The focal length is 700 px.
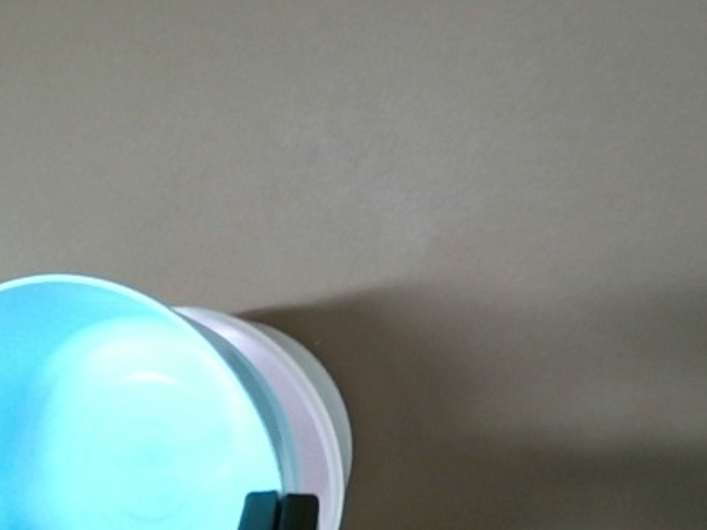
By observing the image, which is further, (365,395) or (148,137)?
(148,137)

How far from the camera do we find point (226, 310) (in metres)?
0.30

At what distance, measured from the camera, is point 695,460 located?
247 millimetres

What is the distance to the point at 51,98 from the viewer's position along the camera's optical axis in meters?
0.33

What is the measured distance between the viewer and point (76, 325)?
7.80 inches

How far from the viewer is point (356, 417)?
0.942 ft

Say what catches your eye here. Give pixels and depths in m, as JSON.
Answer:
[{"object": "white bowl", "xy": [329, 410], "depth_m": 0.266}]

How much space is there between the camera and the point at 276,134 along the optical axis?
29.3cm

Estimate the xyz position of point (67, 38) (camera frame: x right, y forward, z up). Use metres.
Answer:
(-0.134, 0.325, 0.106)

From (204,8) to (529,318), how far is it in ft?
0.62

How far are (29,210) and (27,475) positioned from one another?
170 mm

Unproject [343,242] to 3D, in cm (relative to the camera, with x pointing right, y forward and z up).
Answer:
(-0.4, 28.6, 0.9)

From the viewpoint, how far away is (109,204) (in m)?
0.32

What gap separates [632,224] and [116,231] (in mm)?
220

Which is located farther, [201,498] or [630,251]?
[630,251]

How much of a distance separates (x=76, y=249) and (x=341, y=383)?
0.474 ft

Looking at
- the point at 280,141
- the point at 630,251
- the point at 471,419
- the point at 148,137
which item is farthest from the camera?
the point at 148,137

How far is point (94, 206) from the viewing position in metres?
0.32
